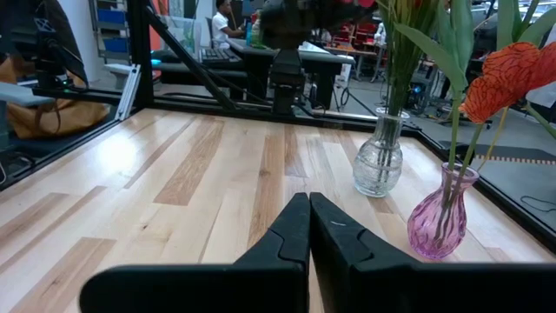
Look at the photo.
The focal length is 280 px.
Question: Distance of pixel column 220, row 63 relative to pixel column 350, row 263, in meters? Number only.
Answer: 1.131

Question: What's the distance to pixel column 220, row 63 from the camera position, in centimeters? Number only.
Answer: 108.5

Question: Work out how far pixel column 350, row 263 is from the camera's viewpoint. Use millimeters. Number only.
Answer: 59

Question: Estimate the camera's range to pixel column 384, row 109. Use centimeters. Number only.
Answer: 42.3

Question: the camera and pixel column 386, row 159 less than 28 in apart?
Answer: yep

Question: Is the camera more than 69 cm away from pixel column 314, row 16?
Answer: nope

